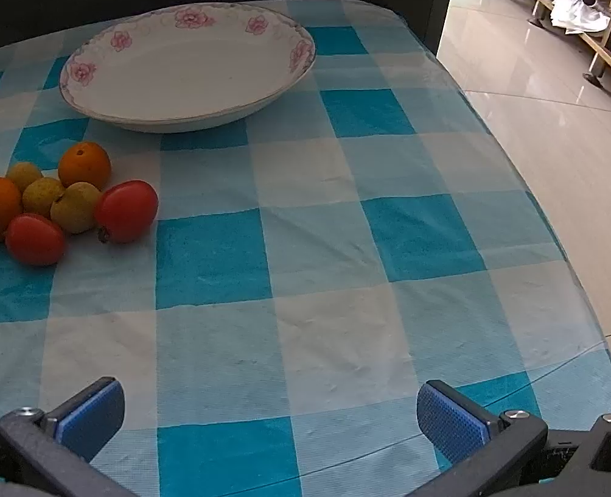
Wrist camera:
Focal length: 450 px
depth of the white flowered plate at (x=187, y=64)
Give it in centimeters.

32.6

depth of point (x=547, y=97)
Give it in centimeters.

98.5

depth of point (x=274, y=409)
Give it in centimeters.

17.5

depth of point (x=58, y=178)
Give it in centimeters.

25.2

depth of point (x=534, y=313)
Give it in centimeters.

21.0

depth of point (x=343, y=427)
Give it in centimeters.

17.3

